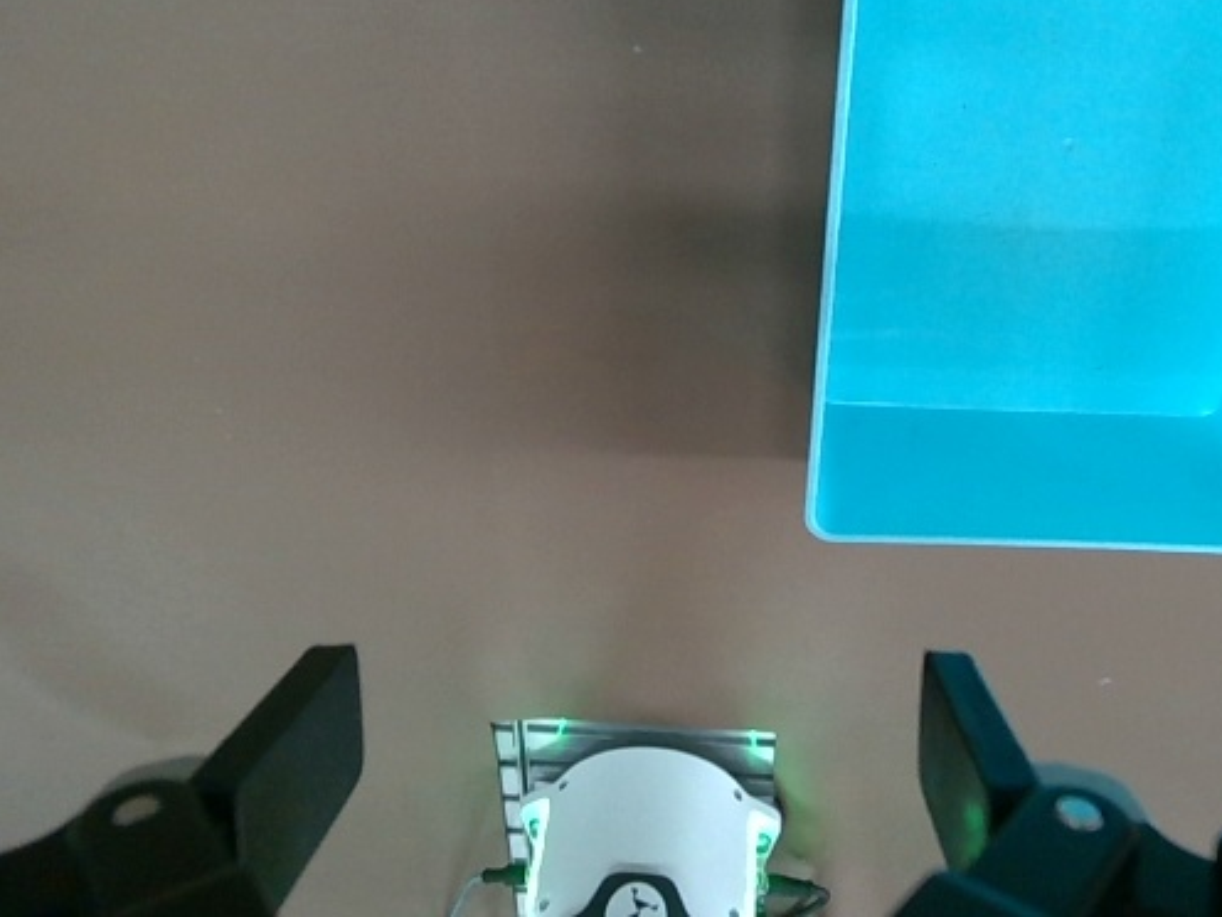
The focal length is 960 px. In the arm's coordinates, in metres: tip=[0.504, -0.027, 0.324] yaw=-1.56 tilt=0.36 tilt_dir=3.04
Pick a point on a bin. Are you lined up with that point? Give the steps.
Bin: at (1028, 474)
Spot straight below the gripper: (710, 143)
Error right in the image ≈ 0.159 m
Error up in the image ≈ -0.156 m
Image right, in the arm's axes = (cos(yaw), sin(yaw)) = (cos(-1.56), sin(-1.56)) = (0.011, -1.000)
Image up, in the arm's axes = (-sin(yaw), cos(yaw)) = (1.000, 0.011)
Move = error right · image right + error up · image up = 0.159 · (0.011, -1.000) + (-0.156) · (1.000, 0.011) = (-0.154, -0.161) m
Target = tip + move = (0.504, -0.027) + (-0.154, -0.161) = (0.350, -0.188) m
Length of the move = √((-0.154)² + (-0.161)²) = 0.223 m
Lined up (within 0.02 m)? 0.223 ≥ 0.02, so no
